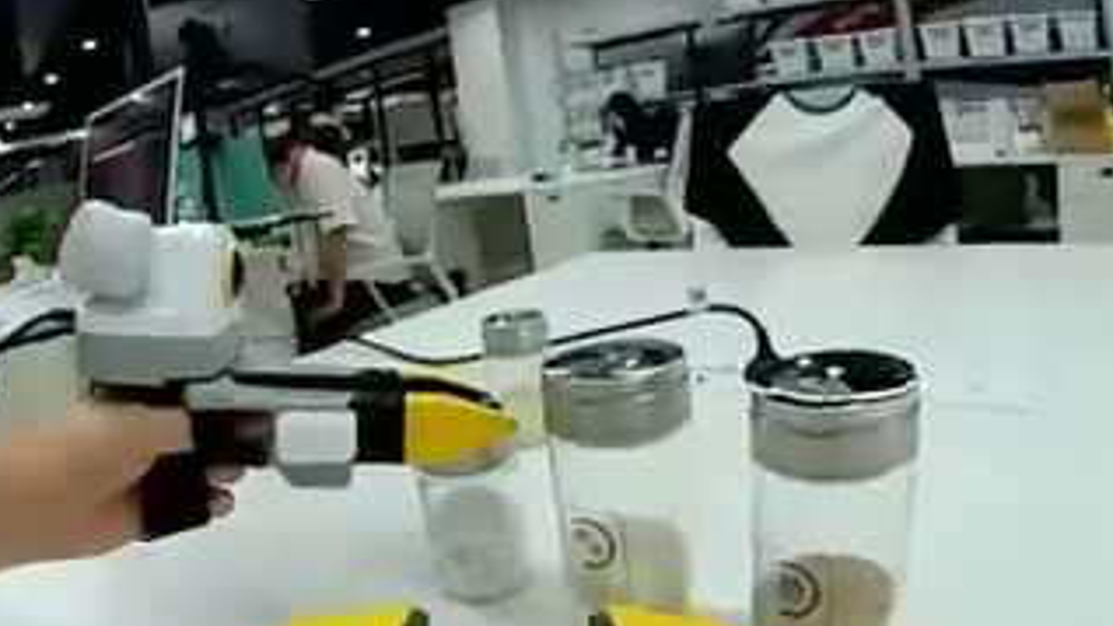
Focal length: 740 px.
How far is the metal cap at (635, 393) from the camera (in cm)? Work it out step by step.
Actual span ≈ 5.1 cm
Opposite edges: (544, 393), (691, 393)
Apparent span = 691 - 544 = 147 px
Depth = focal length * actual span / apparent span = 740 * 5.1 / 147 = 25.7 cm
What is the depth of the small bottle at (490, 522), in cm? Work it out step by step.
Actual span ≈ 4.6 cm
Opposite edges: (427, 536), (526, 515)
Apparent span = sqrt((526 - 427)^2 + (536 - 515)^2) = 101 px
Depth = focal length * actual span / apparent span = 740 * 4.6 / 101 = 33.7 cm
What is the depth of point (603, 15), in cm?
559.1
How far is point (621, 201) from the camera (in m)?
3.790
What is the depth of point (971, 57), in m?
3.891
